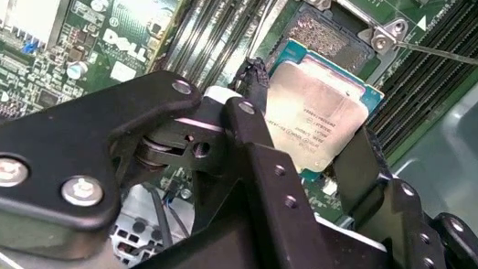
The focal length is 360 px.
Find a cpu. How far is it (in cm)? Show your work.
Location: (317, 119)
Opposite edges: (270, 86), (351, 137)
Apparent size = √((351 − 270)² + (137 − 86)²) = 96 px
Real size ≈ 4.0 cm
Depth = focal length × real size ÷ apparent size = 360 × 4.0 ÷ 96 = 15.0 cm
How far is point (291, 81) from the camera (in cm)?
13.9
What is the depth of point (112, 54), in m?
0.218
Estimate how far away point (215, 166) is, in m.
0.109
